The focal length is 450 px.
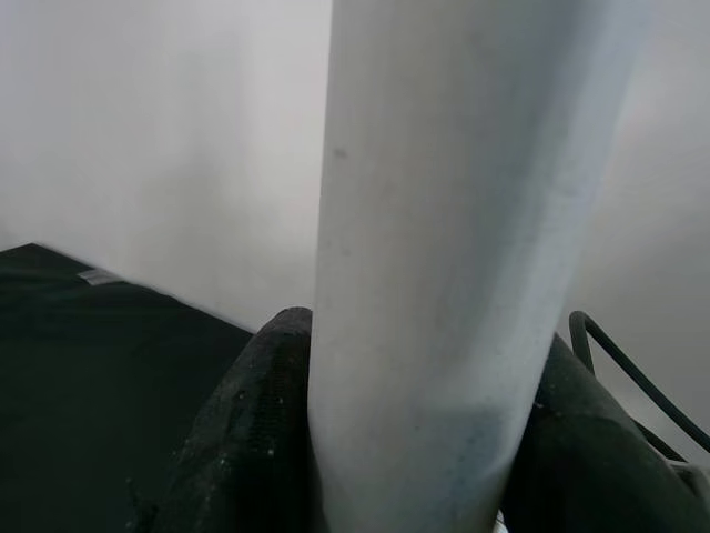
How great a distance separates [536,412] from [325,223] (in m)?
0.039

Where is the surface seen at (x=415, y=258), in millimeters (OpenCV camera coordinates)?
(7, -1, 55)

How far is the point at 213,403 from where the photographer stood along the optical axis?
6.5cm

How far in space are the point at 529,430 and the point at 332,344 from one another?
30 millimetres

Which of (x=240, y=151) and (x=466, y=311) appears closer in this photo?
(x=466, y=311)

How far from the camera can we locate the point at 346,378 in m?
0.058

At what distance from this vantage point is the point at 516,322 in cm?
5.6

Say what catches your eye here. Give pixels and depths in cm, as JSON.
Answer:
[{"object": "leg", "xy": [455, 243], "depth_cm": 5.4}]

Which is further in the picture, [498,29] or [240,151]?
[240,151]

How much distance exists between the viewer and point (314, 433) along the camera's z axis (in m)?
0.065

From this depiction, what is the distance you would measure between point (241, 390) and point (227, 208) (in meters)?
0.430

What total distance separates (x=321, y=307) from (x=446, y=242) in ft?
0.063

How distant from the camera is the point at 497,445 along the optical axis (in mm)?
60

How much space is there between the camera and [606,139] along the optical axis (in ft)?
0.187

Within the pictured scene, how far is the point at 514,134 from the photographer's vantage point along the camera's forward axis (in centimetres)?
5.1

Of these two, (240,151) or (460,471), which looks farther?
(240,151)

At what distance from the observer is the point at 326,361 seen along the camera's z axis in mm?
61

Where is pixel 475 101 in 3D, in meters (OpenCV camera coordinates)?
(0.013, -0.018, 0.050)
